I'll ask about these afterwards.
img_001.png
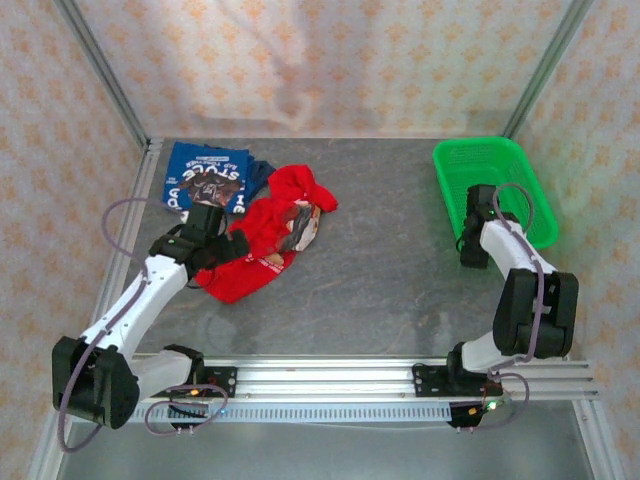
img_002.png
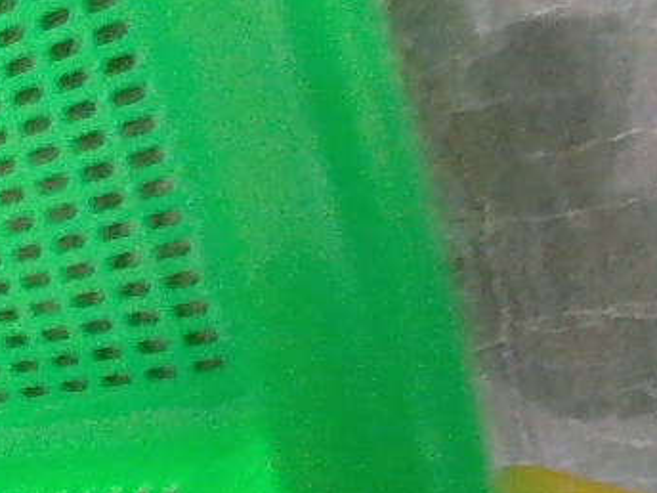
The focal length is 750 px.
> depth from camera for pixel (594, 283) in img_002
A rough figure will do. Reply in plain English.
The camera depth at pixel (594, 283) in img_002 is 14 cm.
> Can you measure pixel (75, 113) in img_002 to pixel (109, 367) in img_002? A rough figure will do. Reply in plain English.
The distance separating pixel (75, 113) in img_002 and pixel (109, 367) in img_002 is roughly 6 cm.
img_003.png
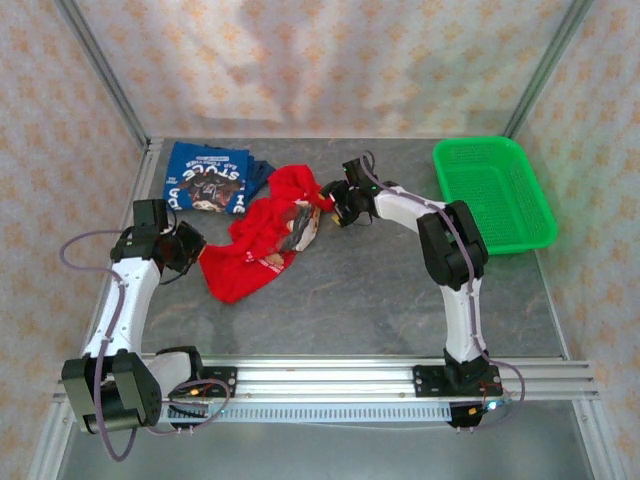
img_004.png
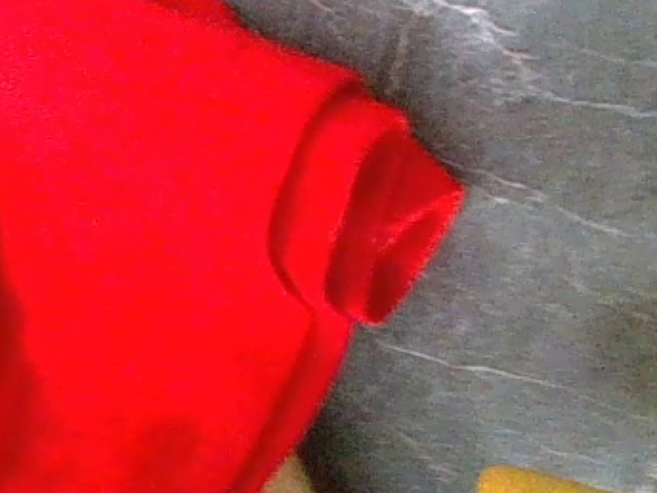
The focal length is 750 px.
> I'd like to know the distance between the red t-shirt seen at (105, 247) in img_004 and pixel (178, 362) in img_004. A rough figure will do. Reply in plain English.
The actual distance between the red t-shirt seen at (105, 247) in img_004 and pixel (178, 362) in img_004 is close to 2 cm.
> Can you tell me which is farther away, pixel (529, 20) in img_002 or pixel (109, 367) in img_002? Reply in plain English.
In terms of distance to the camera, between pixel (529, 20) in img_002 and pixel (109, 367) in img_002 the larger belongs to pixel (109, 367) in img_002.
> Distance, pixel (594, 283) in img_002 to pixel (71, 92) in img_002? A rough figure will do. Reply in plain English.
Taking depth into account, pixel (594, 283) in img_002 and pixel (71, 92) in img_002 are 11 cm apart.
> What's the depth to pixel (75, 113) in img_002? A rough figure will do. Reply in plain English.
Measured from the camera, pixel (75, 113) in img_002 is 16 cm away.
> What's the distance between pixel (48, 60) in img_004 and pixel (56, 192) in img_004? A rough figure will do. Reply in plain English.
The real-world distance between pixel (48, 60) in img_004 and pixel (56, 192) in img_004 is approximately 2 cm.
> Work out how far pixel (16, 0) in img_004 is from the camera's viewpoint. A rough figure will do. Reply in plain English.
The depth of pixel (16, 0) in img_004 is 11 cm.
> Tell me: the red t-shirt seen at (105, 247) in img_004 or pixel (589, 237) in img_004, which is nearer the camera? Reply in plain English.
Weighing the red t-shirt seen at (105, 247) in img_004 against pixel (589, 237) in img_004 for camera distance, the nearer is pixel (589, 237) in img_004.
